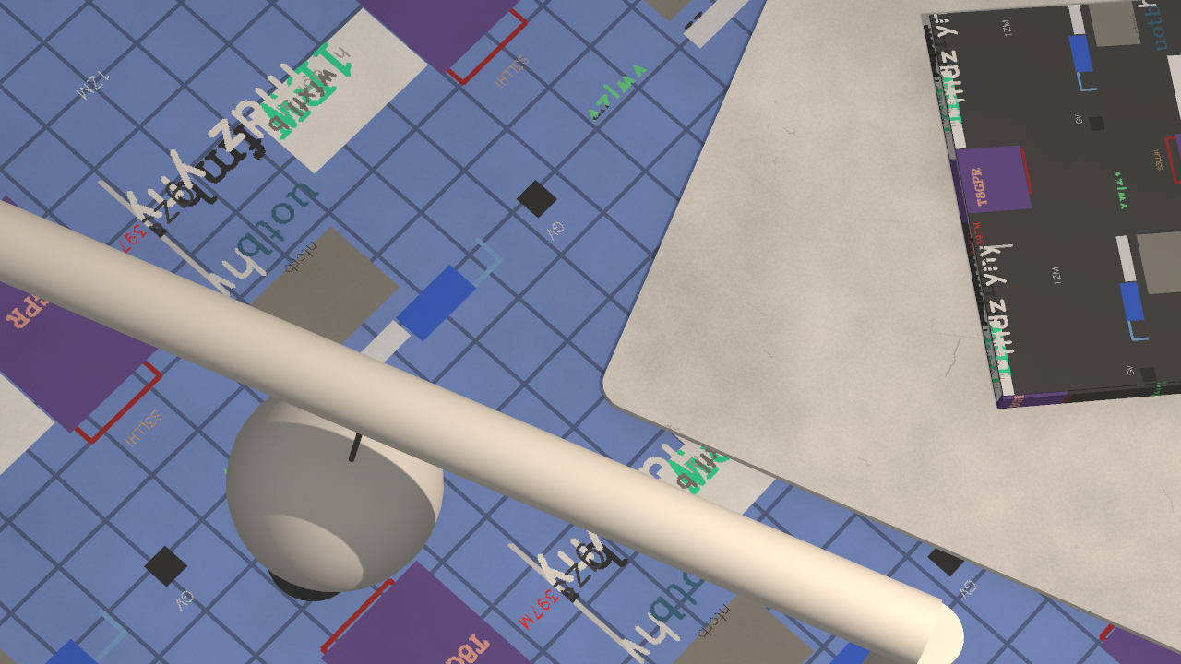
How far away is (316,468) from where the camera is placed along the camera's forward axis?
3.889 ft

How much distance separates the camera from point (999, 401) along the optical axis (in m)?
1.500

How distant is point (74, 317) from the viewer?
1.467m

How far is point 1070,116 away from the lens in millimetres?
1538

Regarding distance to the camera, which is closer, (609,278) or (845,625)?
(845,625)

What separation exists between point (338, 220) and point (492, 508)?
109mm

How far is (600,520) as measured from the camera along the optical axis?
1.140 m

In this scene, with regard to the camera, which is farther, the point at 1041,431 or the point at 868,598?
the point at 1041,431

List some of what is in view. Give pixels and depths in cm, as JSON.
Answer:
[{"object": "bulb", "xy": [327, 503], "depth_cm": 118.5}]

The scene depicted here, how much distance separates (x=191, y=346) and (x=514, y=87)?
0.399 metres

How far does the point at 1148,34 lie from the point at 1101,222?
0.073 metres

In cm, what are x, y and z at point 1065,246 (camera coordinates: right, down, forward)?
(15.6, -2.8, 151.9)

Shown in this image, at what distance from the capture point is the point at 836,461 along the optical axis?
4.879 feet

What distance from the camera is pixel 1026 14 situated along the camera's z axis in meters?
1.550

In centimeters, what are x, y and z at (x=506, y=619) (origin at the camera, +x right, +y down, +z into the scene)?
(-2.6, 9.0, 145.1)

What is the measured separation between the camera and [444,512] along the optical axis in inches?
57.54

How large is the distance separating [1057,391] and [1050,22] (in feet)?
0.438
